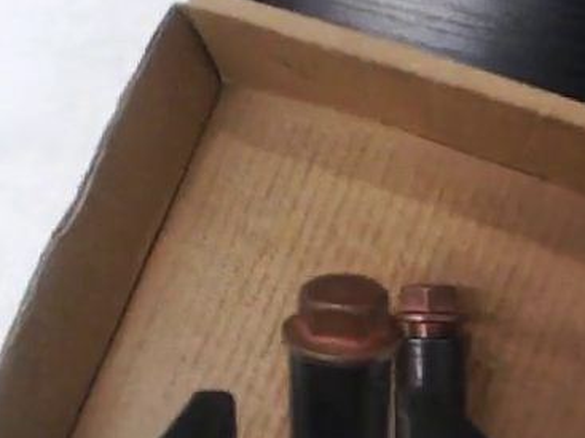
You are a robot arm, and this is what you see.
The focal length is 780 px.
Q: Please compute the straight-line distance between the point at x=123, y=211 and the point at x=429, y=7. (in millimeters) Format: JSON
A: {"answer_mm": 107}
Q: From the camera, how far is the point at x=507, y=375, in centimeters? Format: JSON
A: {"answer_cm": 20.6}
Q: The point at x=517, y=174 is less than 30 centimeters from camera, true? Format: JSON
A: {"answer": true}
